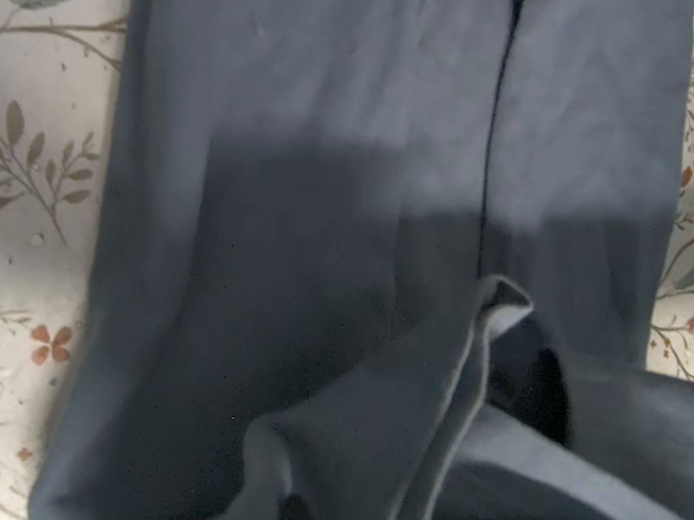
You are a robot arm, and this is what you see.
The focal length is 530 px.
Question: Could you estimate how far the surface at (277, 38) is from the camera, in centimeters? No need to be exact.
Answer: The surface at (277, 38) is at a depth of 17 centimeters.

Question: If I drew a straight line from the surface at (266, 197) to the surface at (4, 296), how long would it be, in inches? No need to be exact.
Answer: The distance separating the surface at (266, 197) and the surface at (4, 296) is roughly 3 inches.

